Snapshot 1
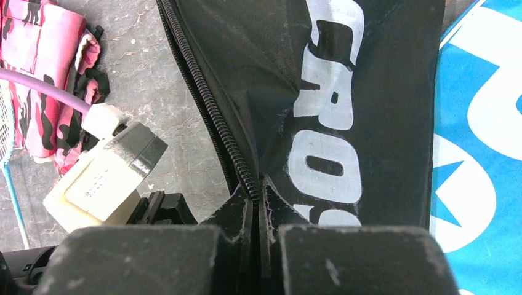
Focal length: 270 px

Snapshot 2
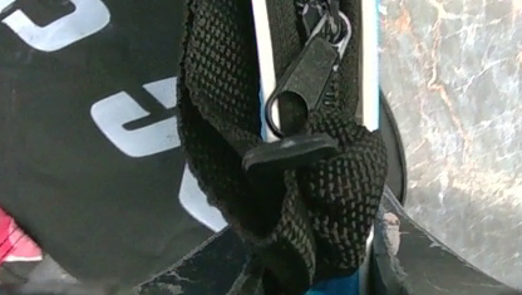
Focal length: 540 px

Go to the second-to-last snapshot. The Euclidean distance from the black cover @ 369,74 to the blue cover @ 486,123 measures 3.5 inches.
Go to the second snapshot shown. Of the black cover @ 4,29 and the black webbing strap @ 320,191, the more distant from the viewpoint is the black cover.
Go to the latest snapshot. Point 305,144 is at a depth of 3.4 inches.
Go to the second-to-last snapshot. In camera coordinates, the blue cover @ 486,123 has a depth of 7.3 inches.
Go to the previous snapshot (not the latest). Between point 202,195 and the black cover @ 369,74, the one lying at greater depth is point 202,195.
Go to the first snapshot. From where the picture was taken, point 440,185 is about 7.9 inches away.
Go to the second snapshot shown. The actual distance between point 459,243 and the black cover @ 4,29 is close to 12.6 inches.
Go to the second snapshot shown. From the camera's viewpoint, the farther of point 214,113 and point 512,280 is point 512,280.
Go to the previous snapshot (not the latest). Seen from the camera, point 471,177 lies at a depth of 7.5 inches.
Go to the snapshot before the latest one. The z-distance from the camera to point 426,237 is 1.3 inches.
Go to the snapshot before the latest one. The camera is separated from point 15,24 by 17.2 inches.
